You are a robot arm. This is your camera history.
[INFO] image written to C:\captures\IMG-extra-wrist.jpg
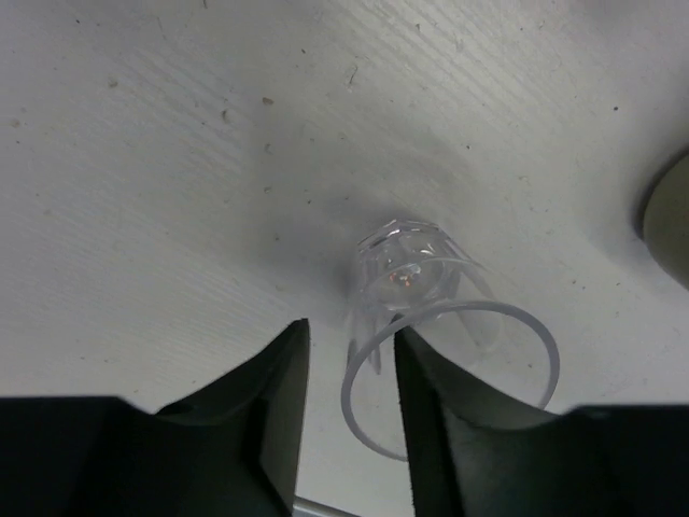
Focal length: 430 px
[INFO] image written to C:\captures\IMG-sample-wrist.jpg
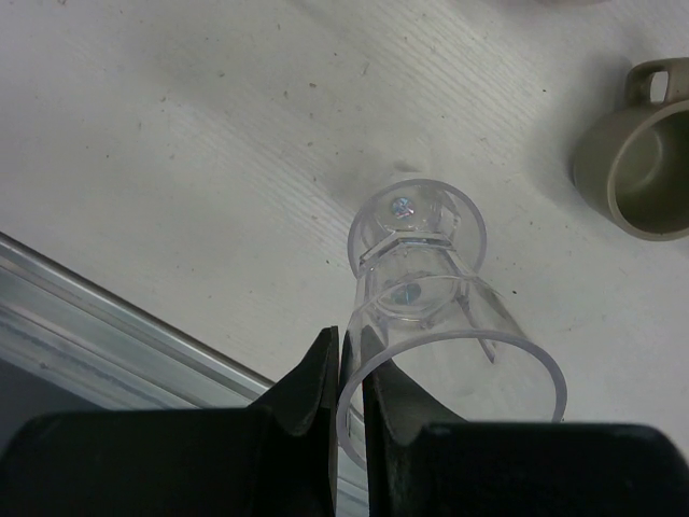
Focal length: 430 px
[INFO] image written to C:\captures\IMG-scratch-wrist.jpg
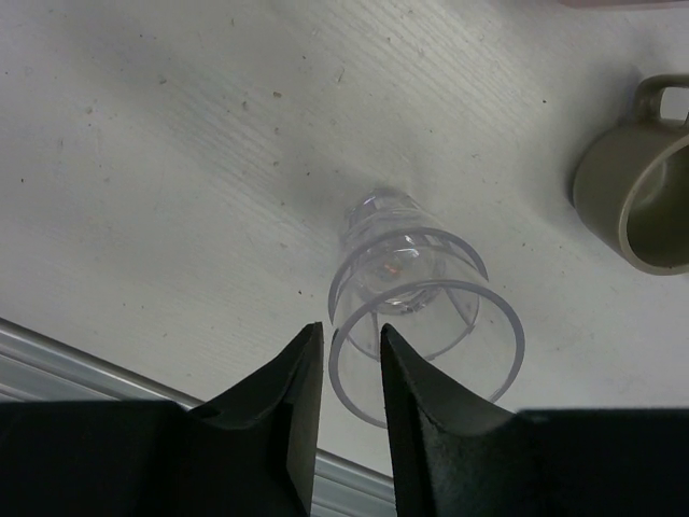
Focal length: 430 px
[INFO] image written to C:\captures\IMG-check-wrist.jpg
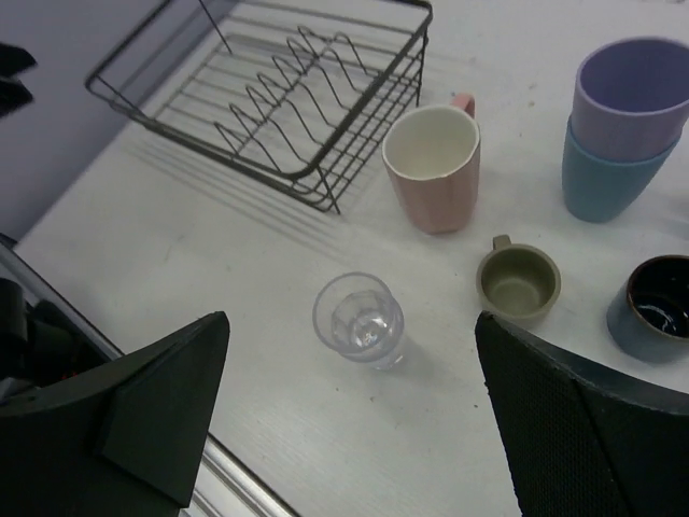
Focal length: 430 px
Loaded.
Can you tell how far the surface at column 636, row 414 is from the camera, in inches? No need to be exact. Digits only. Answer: 3
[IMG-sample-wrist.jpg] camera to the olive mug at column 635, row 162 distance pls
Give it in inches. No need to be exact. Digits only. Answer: 9
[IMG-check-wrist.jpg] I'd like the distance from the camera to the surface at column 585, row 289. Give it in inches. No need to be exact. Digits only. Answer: 15
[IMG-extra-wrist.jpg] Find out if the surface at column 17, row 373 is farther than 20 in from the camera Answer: no
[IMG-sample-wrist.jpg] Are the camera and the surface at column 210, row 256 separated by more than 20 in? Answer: no
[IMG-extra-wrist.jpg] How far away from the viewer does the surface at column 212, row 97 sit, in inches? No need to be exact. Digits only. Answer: 5
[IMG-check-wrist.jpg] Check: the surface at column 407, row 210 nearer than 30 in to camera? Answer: yes
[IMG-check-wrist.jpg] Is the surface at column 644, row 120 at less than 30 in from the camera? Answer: yes
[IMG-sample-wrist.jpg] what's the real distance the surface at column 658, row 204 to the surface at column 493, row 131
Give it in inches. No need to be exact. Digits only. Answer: 4
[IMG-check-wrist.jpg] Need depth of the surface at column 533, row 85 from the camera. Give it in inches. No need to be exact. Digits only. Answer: 19
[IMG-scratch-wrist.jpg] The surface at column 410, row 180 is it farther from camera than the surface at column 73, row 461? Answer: yes
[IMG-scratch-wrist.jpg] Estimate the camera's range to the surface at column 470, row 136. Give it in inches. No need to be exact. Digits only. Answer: 8
